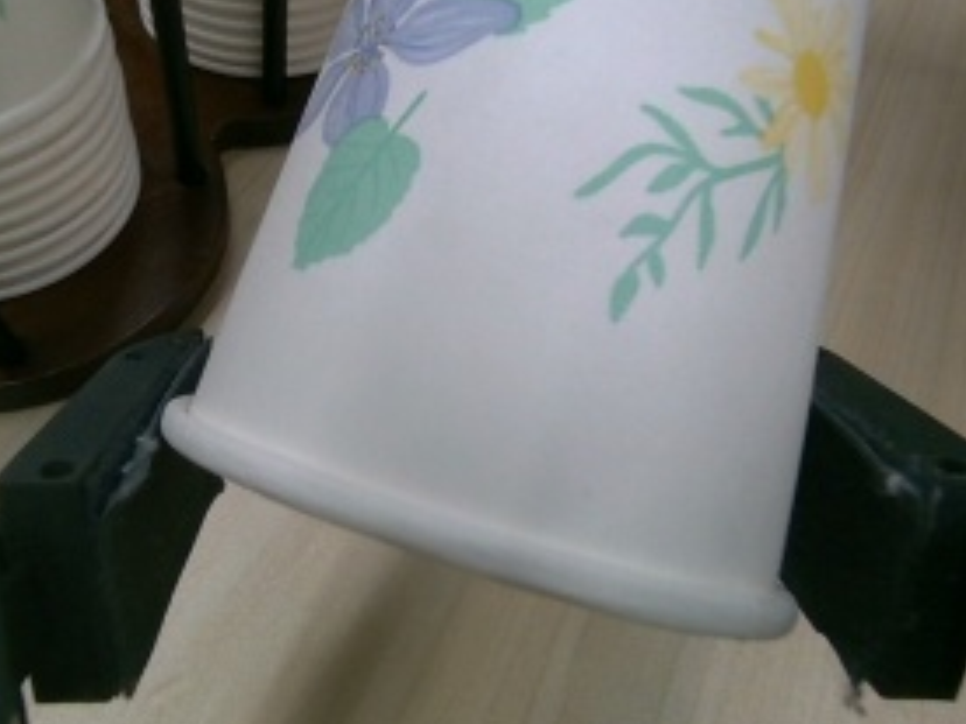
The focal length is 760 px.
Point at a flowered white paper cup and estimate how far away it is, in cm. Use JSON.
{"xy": [509, 379], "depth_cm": 5.1}
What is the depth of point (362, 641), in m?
0.150
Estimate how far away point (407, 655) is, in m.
0.150
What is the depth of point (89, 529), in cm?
6.3
